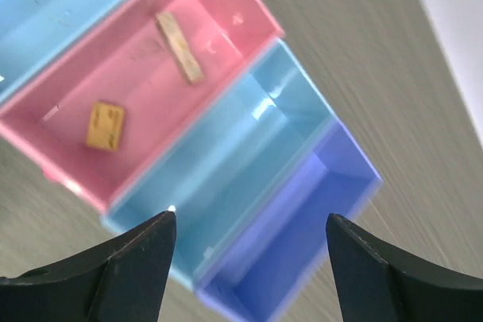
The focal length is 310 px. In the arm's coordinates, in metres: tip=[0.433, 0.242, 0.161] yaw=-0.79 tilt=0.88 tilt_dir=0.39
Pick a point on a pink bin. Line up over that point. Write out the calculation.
Pink bin: at (122, 65)
Where the gripper would land: (188, 190)
Offset right in the image ~ -0.050 m
Offset up in the image ~ 0.099 m
Image right, in the arm's axes = (cos(yaw), sin(yaw)) = (cos(-0.79), sin(-0.79)) = (0.704, -0.710)
Image up, in the arm's axes = (-sin(yaw), cos(yaw)) = (0.710, 0.704)
Move = offset right * image right + offset up * image up = -0.050 * (0.704, -0.710) + 0.099 * (0.710, 0.704) = (0.035, 0.105) m
Target = tip + move = (0.433, 0.242) + (0.035, 0.105) = (0.468, 0.347) m
Distance to move = sqrt(0.035**2 + 0.105**2) = 0.111 m
Already lined up (within 0.02 m)? 0.111 >= 0.02, so no
